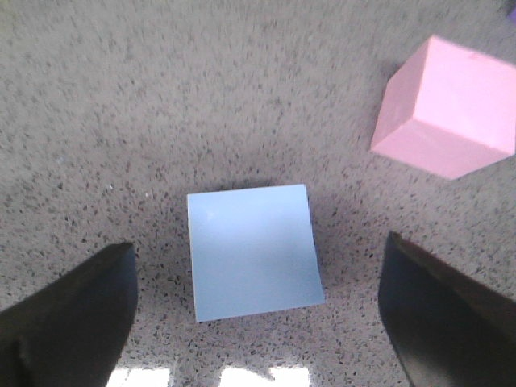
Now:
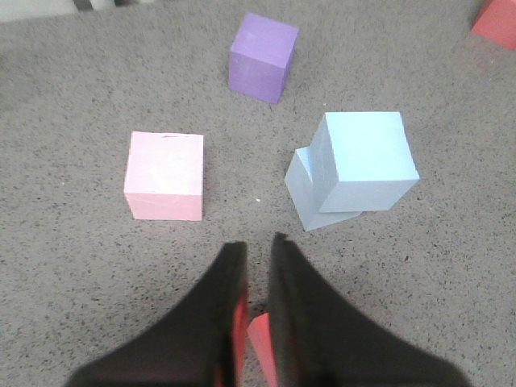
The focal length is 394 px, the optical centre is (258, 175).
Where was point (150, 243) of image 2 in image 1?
[384, 190]
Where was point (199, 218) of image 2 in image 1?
[452, 178]
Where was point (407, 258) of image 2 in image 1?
out of view
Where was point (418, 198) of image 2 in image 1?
out of view
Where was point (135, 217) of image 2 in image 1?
[375, 150]
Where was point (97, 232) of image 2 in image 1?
[324, 155]
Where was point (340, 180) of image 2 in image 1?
out of view
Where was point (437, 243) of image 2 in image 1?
out of view
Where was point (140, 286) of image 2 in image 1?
[367, 240]
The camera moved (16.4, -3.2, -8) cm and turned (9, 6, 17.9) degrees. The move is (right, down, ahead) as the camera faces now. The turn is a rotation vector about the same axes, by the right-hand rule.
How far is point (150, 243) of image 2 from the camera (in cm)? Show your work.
Match in image 1: (384, 190)
Lens distortion: small
Corrected for the turn = (384, 190) rotated by (-9, -6, -17.9) degrees = (350, 218)
Shift in x = 350 − 150 = 200 px
Pixels from centre = 350 − 258 = 92 px
Depth = (focal length × move right − pixels from centre × move ahead) ÷ shift = (394 × 16.4 − 92 × (-8)) ÷ 200 = (6461.6 − (-736)) ÷ 200 = 7197.6 ÷ 200 = 36.0 cm
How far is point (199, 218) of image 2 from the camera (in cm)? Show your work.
Match in image 1: (452, 178)
Lens distortion: small
Corrected for the turn = (452, 178) rotated by (-9, -6, -17.9) degrees = (405, 187)
Shift in x = 405 − 199 = 206 px
Pixels from centre = 405 − 258 = 147 px
Depth = (focal length × move right − pixels from centre × move ahead) ÷ shift = (394 × 16.4 − 147 × (-8)) ÷ 206 = (6461.6 − (-1176)) ÷ 206 = 7637.6 ÷ 206 = 37.1 cm
